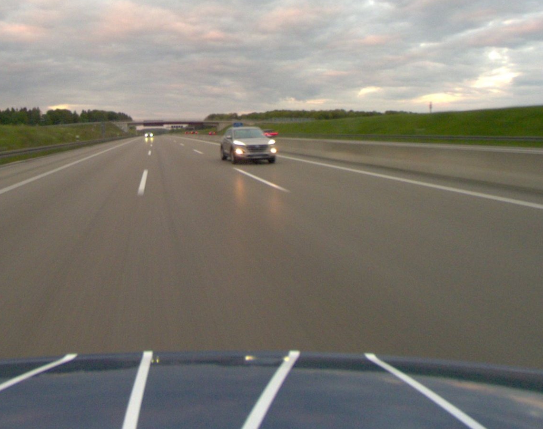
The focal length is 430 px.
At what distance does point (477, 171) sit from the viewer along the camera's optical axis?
1279cm

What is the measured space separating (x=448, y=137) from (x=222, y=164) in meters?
29.8

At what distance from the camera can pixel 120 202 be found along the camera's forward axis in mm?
9848

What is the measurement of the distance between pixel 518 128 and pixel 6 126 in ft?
142

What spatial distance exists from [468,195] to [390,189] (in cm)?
162

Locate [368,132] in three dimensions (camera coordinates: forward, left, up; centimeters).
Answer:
(6585, -1259, 1178)

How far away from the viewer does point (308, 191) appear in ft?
37.6

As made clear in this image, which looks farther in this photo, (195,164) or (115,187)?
(195,164)

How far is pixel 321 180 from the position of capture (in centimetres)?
1390

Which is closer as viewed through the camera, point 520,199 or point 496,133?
point 520,199

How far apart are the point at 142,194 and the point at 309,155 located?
45.7 feet

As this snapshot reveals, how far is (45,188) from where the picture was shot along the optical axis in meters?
12.0

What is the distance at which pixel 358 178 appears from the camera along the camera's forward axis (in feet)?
47.9

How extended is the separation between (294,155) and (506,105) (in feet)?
108

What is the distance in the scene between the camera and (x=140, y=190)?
1157 cm

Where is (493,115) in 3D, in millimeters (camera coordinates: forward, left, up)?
(47617, -19994, 9815)

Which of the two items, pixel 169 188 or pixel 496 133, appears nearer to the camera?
pixel 169 188

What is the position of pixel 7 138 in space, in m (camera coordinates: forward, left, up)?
(28.10, 19.44, 5.26)

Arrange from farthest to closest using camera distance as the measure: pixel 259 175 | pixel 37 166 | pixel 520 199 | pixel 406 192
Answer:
1. pixel 37 166
2. pixel 259 175
3. pixel 406 192
4. pixel 520 199

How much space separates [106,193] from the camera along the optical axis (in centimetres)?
1102

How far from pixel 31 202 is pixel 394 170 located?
11656 mm

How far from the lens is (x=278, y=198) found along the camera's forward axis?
34.4 ft

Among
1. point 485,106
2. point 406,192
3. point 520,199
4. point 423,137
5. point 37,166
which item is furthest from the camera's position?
point 485,106
